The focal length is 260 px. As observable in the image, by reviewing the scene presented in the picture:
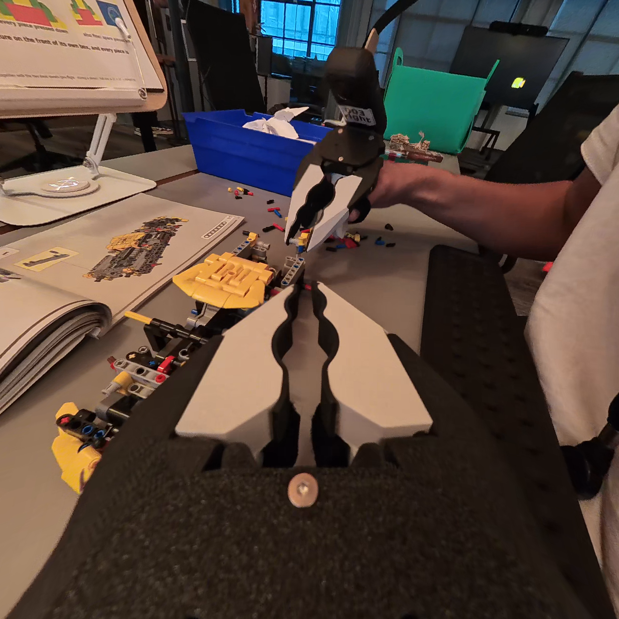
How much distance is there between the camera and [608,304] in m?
0.211

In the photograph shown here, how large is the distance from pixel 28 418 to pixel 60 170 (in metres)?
0.501

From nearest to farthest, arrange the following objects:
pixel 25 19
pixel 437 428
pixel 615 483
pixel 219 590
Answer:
pixel 219 590
pixel 437 428
pixel 615 483
pixel 25 19

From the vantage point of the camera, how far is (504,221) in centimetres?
34.0

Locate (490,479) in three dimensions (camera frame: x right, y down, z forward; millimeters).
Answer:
(38, 36, 55)

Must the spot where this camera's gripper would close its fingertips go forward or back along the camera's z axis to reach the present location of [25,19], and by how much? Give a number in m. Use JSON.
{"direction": "forward", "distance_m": 0.129}

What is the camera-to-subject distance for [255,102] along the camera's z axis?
54.68 inches

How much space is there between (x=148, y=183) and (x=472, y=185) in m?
0.532

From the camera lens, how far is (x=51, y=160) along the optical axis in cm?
182.2

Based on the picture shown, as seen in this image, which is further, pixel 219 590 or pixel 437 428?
pixel 437 428

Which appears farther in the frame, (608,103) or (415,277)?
(608,103)

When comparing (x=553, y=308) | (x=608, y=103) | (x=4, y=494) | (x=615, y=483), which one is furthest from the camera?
(x=608, y=103)

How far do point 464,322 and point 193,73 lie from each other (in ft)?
14.283

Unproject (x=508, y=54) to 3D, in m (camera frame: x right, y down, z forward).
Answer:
(3.324, -4.259, 4.329)

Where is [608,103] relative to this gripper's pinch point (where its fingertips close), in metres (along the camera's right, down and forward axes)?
(0.917, -0.616, 0.644)

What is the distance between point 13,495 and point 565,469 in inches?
13.02

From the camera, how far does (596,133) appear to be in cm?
27.1

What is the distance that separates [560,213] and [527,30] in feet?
21.660

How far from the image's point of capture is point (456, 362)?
22.7 cm

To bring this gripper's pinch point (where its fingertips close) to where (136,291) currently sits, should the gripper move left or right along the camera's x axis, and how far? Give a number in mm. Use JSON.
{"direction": "left", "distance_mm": 176}

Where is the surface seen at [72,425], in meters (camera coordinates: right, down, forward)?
(-0.137, 0.067, 0.150)

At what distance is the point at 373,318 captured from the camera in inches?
11.24

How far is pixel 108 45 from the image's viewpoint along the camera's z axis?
351 millimetres

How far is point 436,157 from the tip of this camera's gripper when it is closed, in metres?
1.146

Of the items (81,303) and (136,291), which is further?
(136,291)

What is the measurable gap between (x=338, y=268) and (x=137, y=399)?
0.865 ft

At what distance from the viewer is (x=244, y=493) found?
4.9 centimetres
